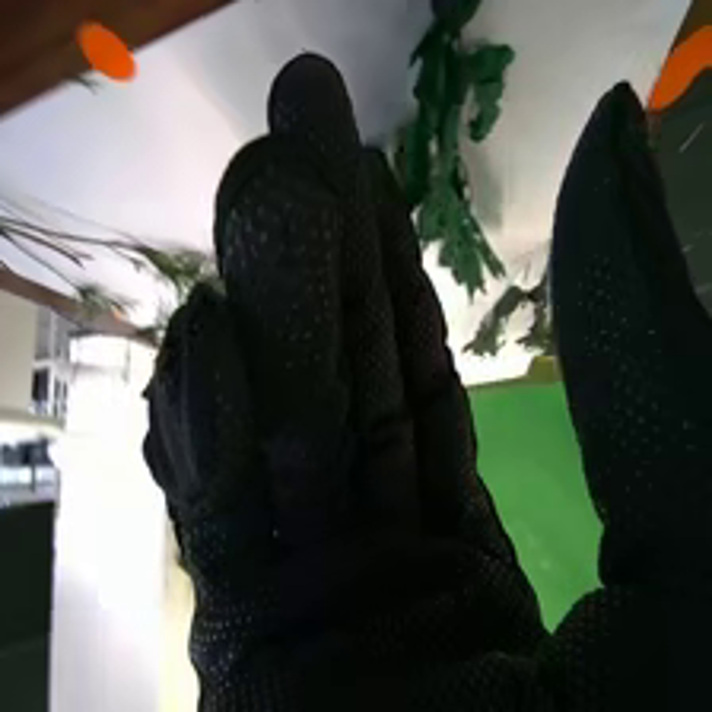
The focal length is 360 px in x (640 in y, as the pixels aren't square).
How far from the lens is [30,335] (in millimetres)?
1861

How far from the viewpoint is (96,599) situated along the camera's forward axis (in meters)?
2.77

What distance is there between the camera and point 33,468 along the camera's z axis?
3.87 m

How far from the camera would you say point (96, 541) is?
282.3cm

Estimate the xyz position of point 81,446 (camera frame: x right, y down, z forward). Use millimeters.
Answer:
(-2115, 397, 2703)

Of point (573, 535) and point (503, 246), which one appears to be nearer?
point (503, 246)

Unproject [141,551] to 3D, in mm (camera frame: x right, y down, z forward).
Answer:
(-1681, 858, 2747)

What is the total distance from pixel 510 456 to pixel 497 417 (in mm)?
85

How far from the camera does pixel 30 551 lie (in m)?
0.73

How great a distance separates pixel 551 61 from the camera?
10.7 cm

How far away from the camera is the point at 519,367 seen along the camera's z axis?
0.39 meters

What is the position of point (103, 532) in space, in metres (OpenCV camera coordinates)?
(-2.033, 0.798, 2.824)

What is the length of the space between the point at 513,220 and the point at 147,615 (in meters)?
3.22

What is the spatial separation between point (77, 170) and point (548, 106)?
174 mm

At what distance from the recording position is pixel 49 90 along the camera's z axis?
0.11 metres

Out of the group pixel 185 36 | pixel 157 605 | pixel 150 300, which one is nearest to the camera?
pixel 185 36

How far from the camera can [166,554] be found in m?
2.77

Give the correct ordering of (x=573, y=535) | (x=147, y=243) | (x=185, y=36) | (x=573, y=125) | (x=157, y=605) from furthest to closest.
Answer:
(x=157, y=605) → (x=573, y=535) → (x=147, y=243) → (x=573, y=125) → (x=185, y=36)

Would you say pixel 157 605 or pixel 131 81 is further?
pixel 157 605

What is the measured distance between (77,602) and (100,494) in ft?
1.59

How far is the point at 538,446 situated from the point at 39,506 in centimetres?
138.3

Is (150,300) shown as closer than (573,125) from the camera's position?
No

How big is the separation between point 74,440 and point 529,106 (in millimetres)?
3350
